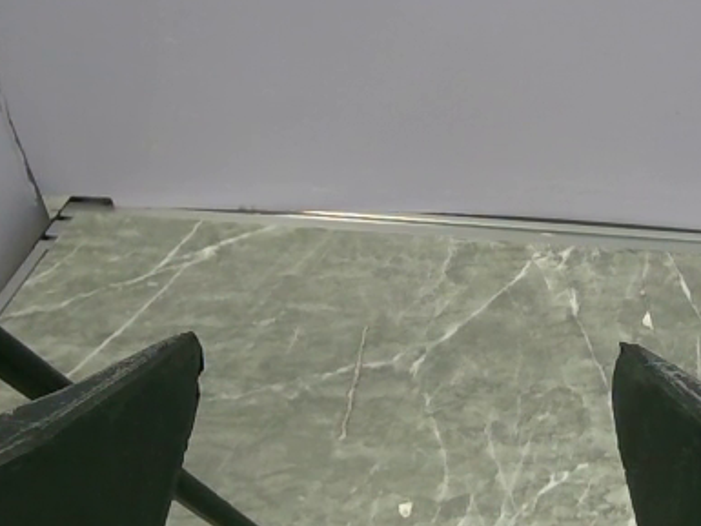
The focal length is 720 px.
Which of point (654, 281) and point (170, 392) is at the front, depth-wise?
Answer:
point (170, 392)
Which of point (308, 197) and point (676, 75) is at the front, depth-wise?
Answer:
point (676, 75)
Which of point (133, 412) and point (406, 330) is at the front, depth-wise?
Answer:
point (133, 412)
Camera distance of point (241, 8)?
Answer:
578 mm
